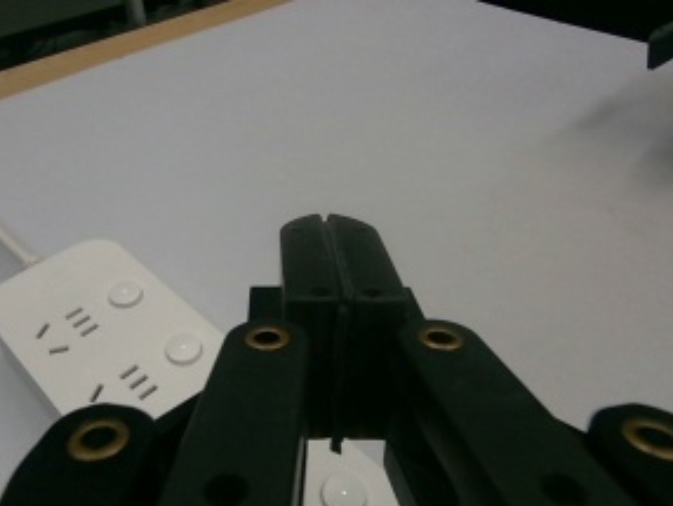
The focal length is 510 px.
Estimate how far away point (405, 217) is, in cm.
32.3
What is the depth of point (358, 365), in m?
0.088
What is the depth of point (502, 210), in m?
0.329
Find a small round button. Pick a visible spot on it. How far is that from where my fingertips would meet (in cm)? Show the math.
Where the fingertips would meet: at (312, 260), depth: about 10.8 cm
Small round button: at (342, 490), depth: about 17.0 cm
Forward = object depth - fingertip depth = 17.0 - 10.8 = 6.2 cm
Right of the fingertips: about 1.3 cm
Down from the fingertips: about 7.4 cm
Total distance = sqrt(forward^2 + right^2 + down^2) = sqrt(6.2^2 + 1.3^2 + 7.4^2) = 9.7 cm
